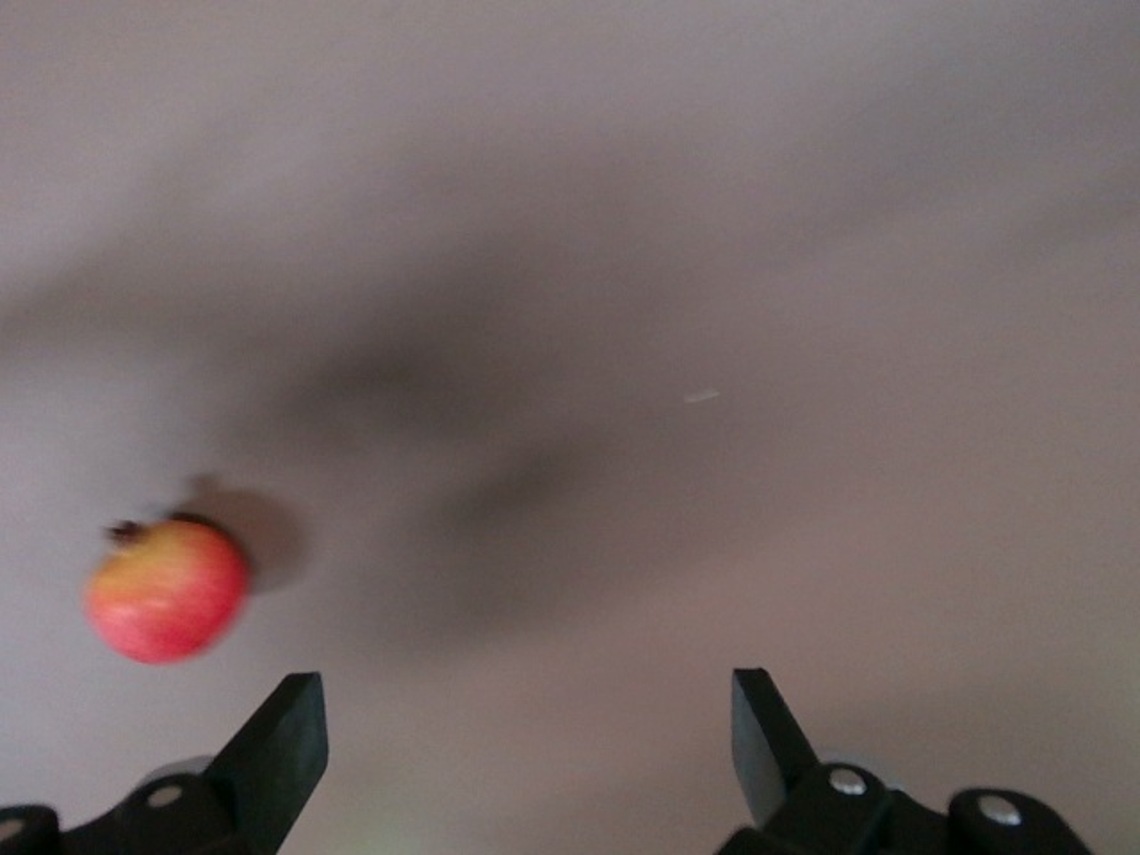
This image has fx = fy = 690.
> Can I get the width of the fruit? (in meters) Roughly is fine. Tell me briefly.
0.07m wide.
